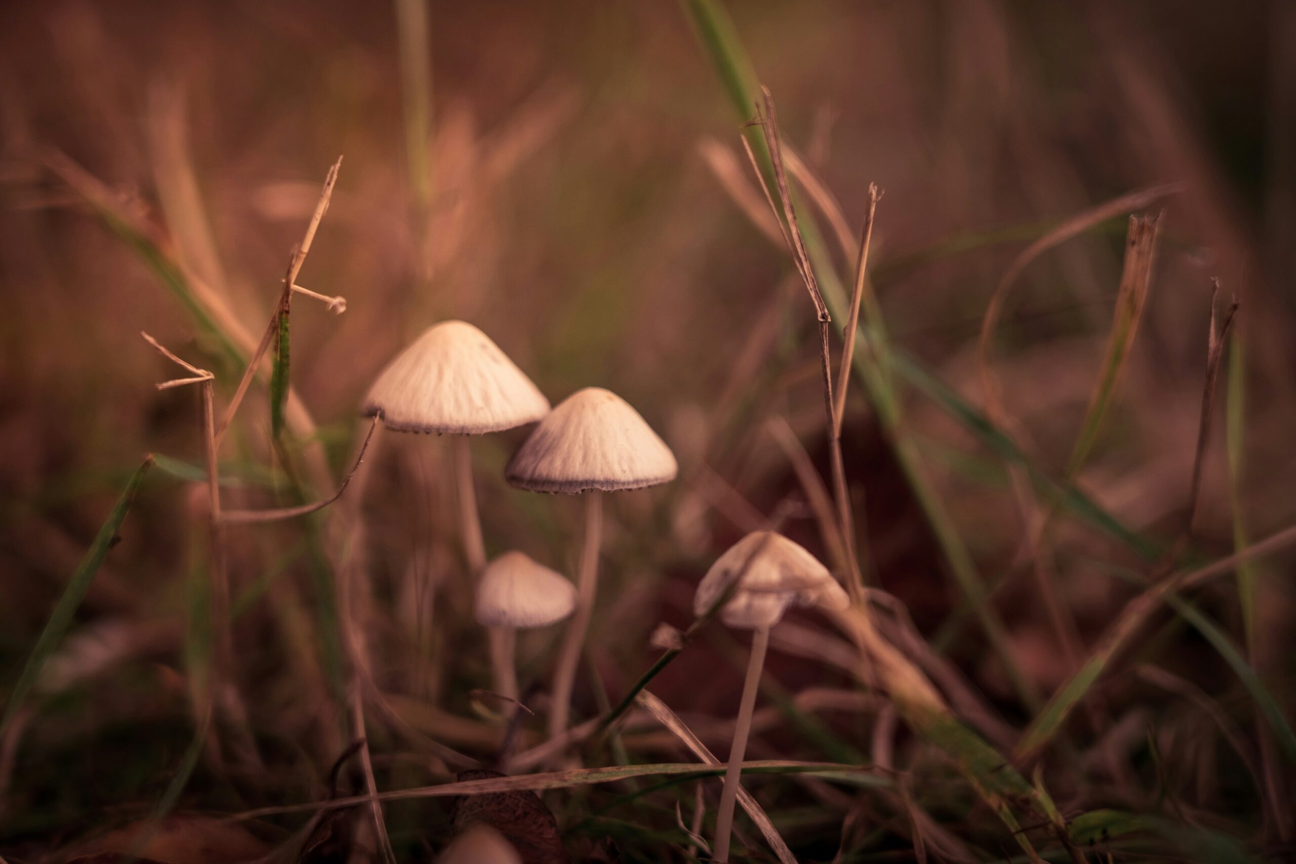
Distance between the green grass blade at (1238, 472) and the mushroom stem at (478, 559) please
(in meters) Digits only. 0.096
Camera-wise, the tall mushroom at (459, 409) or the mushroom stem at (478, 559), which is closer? tall mushroom
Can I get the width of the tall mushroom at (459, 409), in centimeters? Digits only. 1.9
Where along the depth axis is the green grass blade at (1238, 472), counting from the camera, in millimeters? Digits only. 123
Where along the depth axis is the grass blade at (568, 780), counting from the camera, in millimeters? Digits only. 98
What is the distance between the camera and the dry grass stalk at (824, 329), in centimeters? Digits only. 9.6
